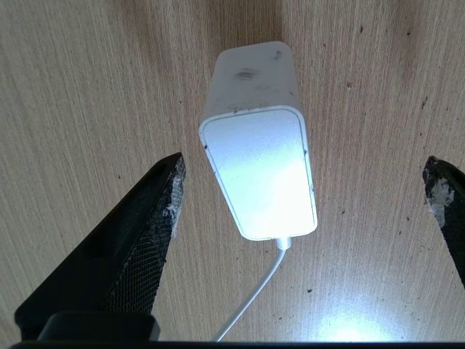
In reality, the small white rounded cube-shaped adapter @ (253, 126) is 3cm wide.
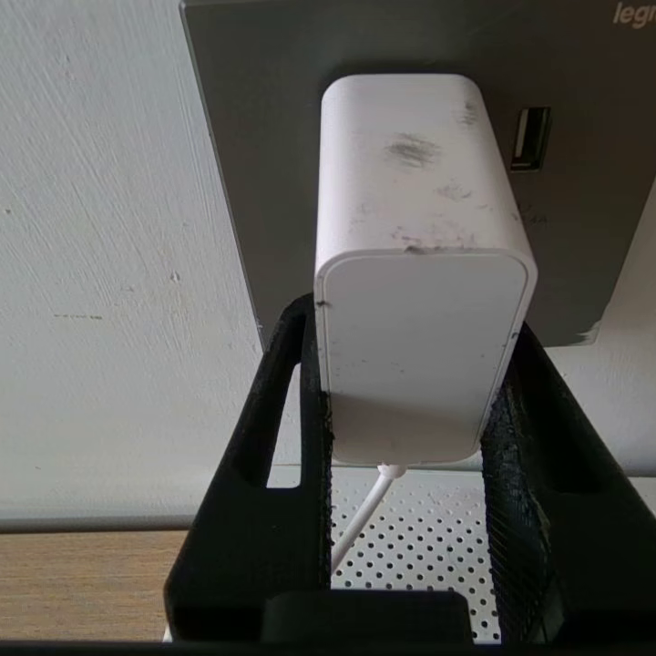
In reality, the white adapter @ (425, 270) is 3cm wide.
